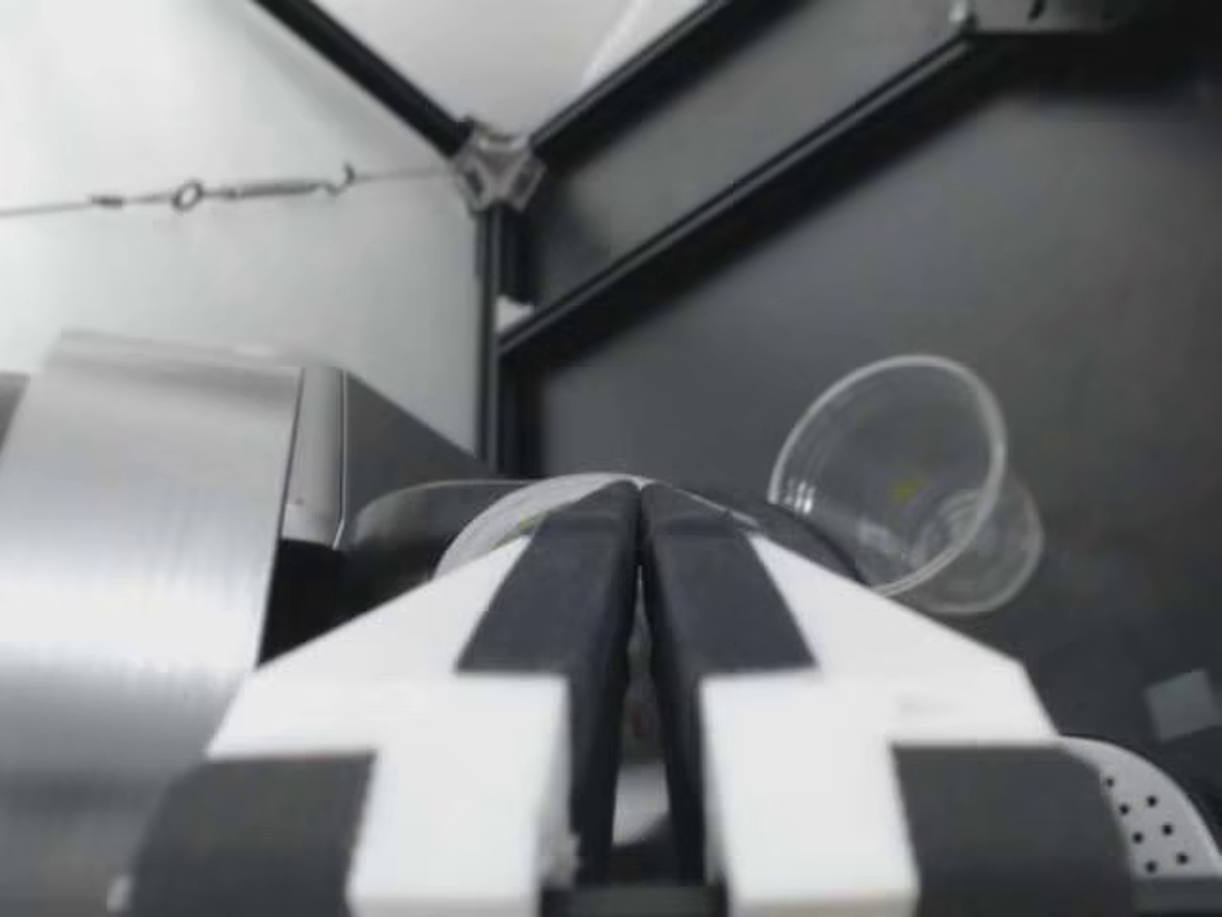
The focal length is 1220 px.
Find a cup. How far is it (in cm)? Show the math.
Location: (913, 478)
Edge pixels: (822, 394), (1032, 571)
Size in pixels = sqrt((1032 - 822)^2 + (571 - 394)^2) = 275 px
Actual size: about 9.9 cm
Depth = focal length * actual size / size in pixels = 1220 * 9.9 / 275 = 43.9 cm
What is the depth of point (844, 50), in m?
0.62
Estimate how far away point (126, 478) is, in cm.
15.7
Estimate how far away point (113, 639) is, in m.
0.15
